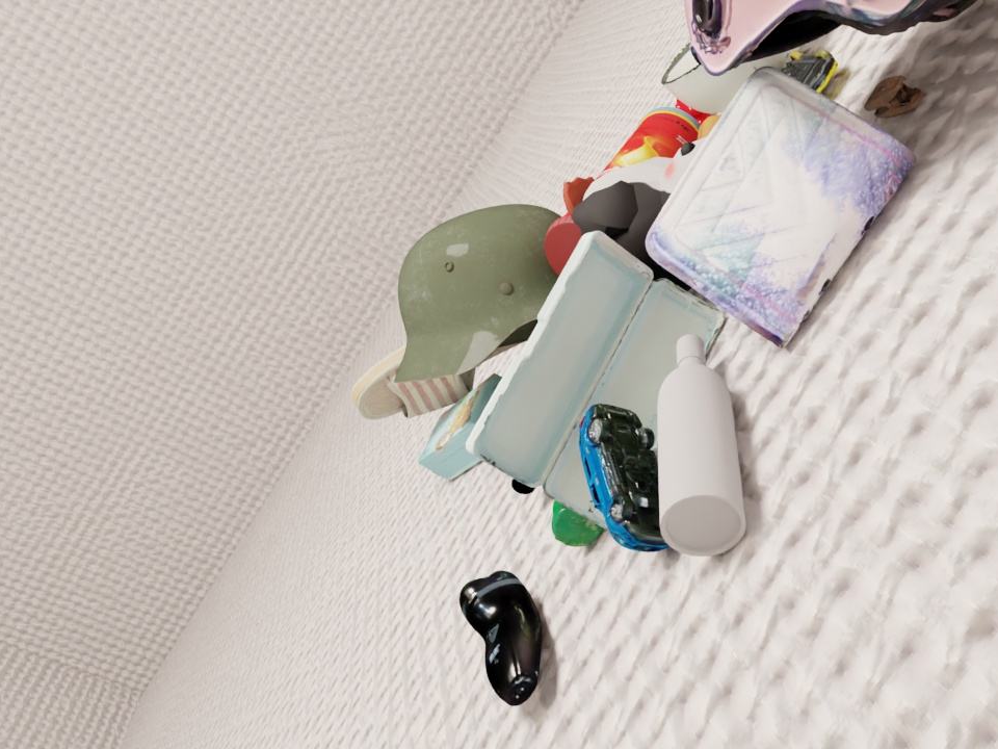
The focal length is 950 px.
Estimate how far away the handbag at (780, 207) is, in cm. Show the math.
Opposite edges: (842, 105), (706, 299)
Actual span across the line of sight ≈ 16.6 cm
Apparent span = √((842 − 706)² + (299 − 105)²) = 237 px
Depth = focal length × actual span ÷ apparent span = 950 × 16.6 ÷ 237 = 66.5 cm
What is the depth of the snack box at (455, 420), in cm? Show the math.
Opposite edges: (493, 373), (444, 479)
Actual span across the line of sight ≈ 14.1 cm
Apparent span = √((493 − 444)² + (479 − 373)²) = 117 px
Depth = focal length × actual span ÷ apparent span = 950 × 14.1 ÷ 117 = 114.5 cm
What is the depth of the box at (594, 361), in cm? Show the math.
Opposite edges: (647, 266), (519, 483)
Actual span across the line of sight ≈ 19.4 cm
Apparent span = √((647 − 519)² + (483 − 266)²) = 252 px
Depth = focal length × actual span ÷ apparent span = 950 × 19.4 ÷ 252 = 73.1 cm
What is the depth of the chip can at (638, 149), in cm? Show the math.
Opposite edges: (544, 255), (694, 110)
Actual span across the line of sight ≈ 20.8 cm
Apparent span = √((694 − 544)² + (255 − 110)²) = 209 px
Depth = focal length × actual span ÷ apparent span = 950 × 20.8 ÷ 209 = 94.5 cm
